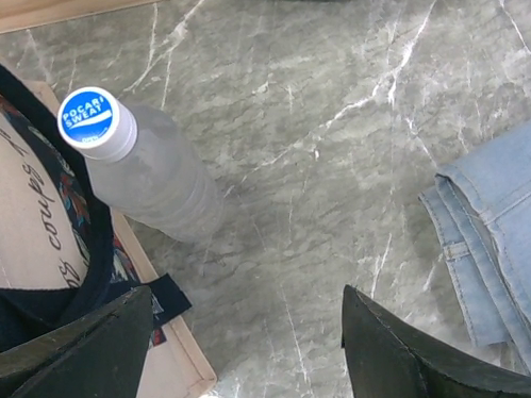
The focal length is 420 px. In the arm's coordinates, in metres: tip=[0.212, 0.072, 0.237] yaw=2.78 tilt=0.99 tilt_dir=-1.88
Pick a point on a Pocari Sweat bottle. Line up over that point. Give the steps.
Pocari Sweat bottle: pixel (148, 173)
Spot straight below the gripper: (278, 296)
Offset right in the image ≈ -0.061 m
Offset up in the image ≈ 0.066 m
Image right, in the arm's axes = (cos(yaw), sin(yaw)) = (cos(2.78), sin(2.78)) = (-0.935, 0.354)
Image up, in the arm's axes = (-sin(yaw), cos(yaw)) = (-0.354, -0.935)
Move = offset right * image right + offset up * image up = -0.061 * (-0.935, 0.354) + 0.066 * (-0.354, -0.935) = (0.034, -0.083) m
Goal = tip + move = (0.212, 0.072) + (0.034, -0.083) = (0.246, -0.011) m
Length of the move = sqrt(0.034^2 + (-0.083)^2) = 0.090 m
Lined up to begin with (within 0.02 m)? 0.090 >= 0.02, so no
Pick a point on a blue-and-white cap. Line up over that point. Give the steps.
Blue-and-white cap: pixel (94, 121)
Spot straight below the gripper: (278, 296)
Offset right in the image ≈ -0.071 m
Offset up in the image ≈ 0.078 m
Image right, in the arm's axes = (cos(yaw), sin(yaw)) = (cos(2.78), sin(2.78)) = (-0.935, 0.354)
Image up, in the arm's axes = (-sin(yaw), cos(yaw)) = (-0.354, -0.935)
Move = offset right * image right + offset up * image up = -0.071 * (-0.935, 0.354) + 0.078 * (-0.354, -0.935) = (0.039, -0.098) m
Goal = tip + move = (0.212, 0.072) + (0.039, -0.098) = (0.251, -0.026) m
Length of the move = sqrt(0.039^2 + (-0.098)^2) = 0.105 m
Lined up to begin with (within 0.02 m)? 0.105 >= 0.02, so no
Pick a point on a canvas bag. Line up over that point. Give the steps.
Canvas bag: pixel (15, 216)
Spot straight below the gripper: (278, 296)
Offset right in the image ≈ -0.104 m
Offset up in the image ≈ 0.035 m
Image right, in the arm's axes = (cos(yaw), sin(yaw)) = (cos(2.78), sin(2.78)) = (-0.935, 0.354)
Image up, in the arm's axes = (-sin(yaw), cos(yaw)) = (-0.354, -0.935)
Move = offset right * image right + offset up * image up = -0.104 * (-0.935, 0.354) + 0.035 * (-0.354, -0.935) = (0.085, -0.070) m
Goal = tip + move = (0.212, 0.072) + (0.085, -0.070) = (0.297, 0.002) m
Length of the move = sqrt(0.085^2 + (-0.070)^2) = 0.110 m
Lined up to begin with (within 0.02 m)? 0.110 >= 0.02, so no
